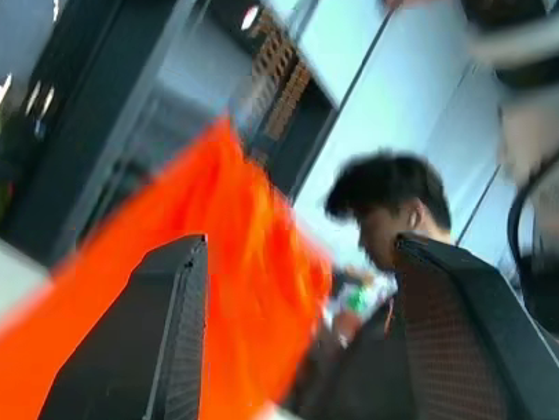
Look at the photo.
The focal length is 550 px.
Q: Is pixel (x=503, y=47) located more distant from the camera compared to pixel (x=453, y=260)?
A: yes
Q: i need the depth for pixel (x=512, y=369)
A: 2.5 in
Q: What's the z-distance of pixel (x=424, y=214) from the camera?
A: 40.0 in
Q: Work out how far pixel (x=426, y=185) is from the camera's viewpoint.
A: 40.1 in
Q: Looking at this photo, what's the depth of pixel (x=438, y=181)?
A: 40.6 in
Q: Please give distance of pixel (x=438, y=181) from pixel (x=424, y=214).
A: 2.8 in
